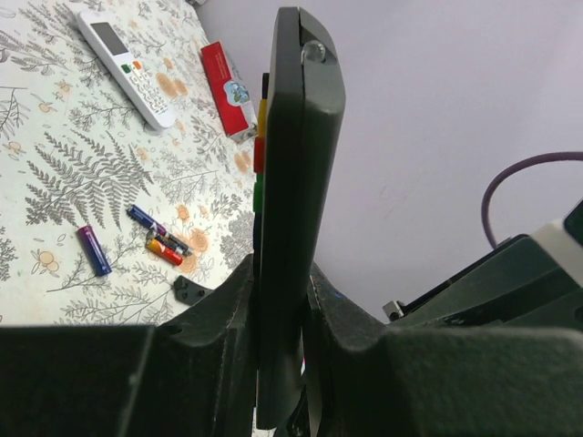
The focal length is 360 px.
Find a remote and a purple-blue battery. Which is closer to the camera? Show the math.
Remote: at (124, 67), depth ~ 39.7 cm
Purple-blue battery: at (94, 250), depth ~ 28.5 cm
Comparison: 28.5 < 39.7
Answer: purple-blue battery
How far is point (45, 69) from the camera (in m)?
0.322
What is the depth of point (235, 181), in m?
0.589
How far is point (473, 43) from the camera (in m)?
0.638
